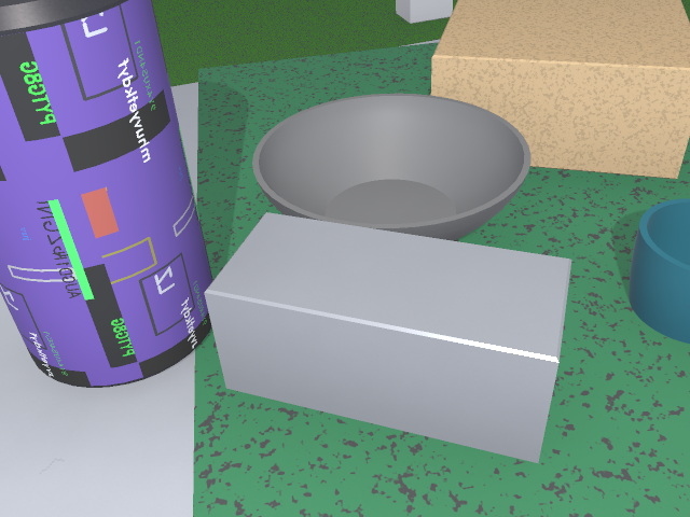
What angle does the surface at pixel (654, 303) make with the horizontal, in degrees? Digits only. 84
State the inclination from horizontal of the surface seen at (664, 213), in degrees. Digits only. 89
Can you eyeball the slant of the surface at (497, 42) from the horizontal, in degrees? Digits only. 0
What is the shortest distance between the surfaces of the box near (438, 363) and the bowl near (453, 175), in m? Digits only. 0.007
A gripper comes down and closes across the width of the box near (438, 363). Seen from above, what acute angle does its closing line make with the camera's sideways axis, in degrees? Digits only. 69
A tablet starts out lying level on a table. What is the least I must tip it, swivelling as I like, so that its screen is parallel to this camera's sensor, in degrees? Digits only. 53
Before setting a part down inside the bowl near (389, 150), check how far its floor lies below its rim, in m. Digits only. 0.030
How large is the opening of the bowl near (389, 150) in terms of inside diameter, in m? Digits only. 0.104
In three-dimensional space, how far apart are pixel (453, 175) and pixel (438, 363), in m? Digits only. 0.136
